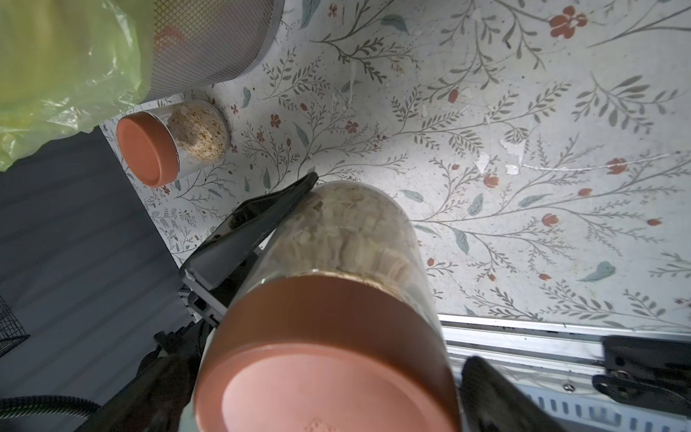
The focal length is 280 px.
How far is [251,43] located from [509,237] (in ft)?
1.024

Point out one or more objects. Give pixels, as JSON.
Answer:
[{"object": "oatmeal", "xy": [341, 230]}]

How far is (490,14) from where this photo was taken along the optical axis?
0.722 ft

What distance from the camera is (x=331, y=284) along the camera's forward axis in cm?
8.1

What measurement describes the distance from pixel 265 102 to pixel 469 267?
299 mm

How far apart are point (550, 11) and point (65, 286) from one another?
0.821 metres

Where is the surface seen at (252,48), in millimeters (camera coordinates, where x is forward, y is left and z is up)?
(285, 98, 161)

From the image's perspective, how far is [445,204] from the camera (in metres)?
0.301

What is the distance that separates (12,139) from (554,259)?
406mm

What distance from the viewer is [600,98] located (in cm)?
21.6

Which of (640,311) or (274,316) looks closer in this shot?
(274,316)

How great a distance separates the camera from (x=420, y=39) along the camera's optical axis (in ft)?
0.808

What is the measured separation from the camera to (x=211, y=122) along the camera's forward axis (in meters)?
0.362

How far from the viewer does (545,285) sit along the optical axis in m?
0.293

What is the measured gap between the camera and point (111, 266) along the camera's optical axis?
0.597 m

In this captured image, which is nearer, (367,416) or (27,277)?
(367,416)

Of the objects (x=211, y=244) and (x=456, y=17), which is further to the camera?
(x=456, y=17)

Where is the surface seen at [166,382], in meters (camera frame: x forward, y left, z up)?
(0.080, 0.052, -0.045)
